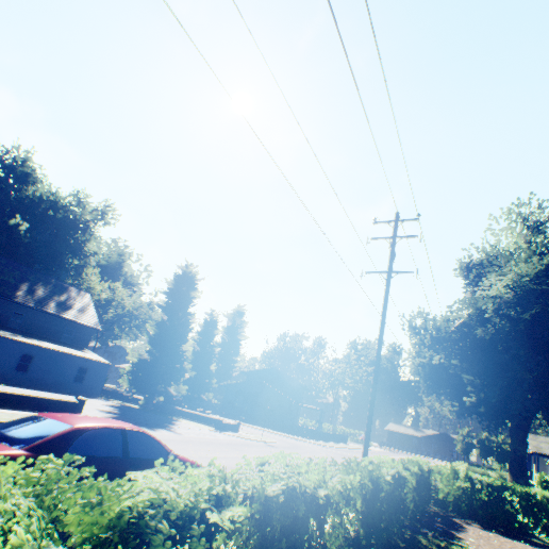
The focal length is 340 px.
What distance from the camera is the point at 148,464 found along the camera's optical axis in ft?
20.7

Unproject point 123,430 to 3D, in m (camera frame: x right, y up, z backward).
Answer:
(-2.78, -2.93, -6.23)

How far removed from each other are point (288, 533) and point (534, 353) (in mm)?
29040

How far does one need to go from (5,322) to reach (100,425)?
34.3m

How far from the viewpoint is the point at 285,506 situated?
3.53 m

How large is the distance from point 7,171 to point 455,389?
59757 mm

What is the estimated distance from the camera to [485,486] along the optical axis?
13321 millimetres

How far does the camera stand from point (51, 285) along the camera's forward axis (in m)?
39.3

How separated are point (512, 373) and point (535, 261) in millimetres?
8618

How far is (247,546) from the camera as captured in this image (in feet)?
9.80

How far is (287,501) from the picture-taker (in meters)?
3.53

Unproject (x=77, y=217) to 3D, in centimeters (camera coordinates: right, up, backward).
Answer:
(-2742, 757, -4968)

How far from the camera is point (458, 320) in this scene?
27236 mm

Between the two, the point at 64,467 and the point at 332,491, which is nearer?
the point at 64,467

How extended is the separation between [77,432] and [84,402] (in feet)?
48.9

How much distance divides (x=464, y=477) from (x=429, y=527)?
473 cm

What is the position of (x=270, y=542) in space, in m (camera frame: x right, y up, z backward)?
(-0.04, -2.94, -3.49)

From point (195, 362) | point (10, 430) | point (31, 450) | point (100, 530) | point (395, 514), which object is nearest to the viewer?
point (100, 530)

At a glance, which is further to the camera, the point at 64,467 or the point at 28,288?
the point at 28,288

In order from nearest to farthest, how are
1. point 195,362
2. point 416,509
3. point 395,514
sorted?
point 395,514 < point 416,509 < point 195,362

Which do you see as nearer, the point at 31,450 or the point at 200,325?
the point at 31,450

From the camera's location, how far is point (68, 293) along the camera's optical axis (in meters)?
40.6

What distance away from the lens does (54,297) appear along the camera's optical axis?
3790 centimetres
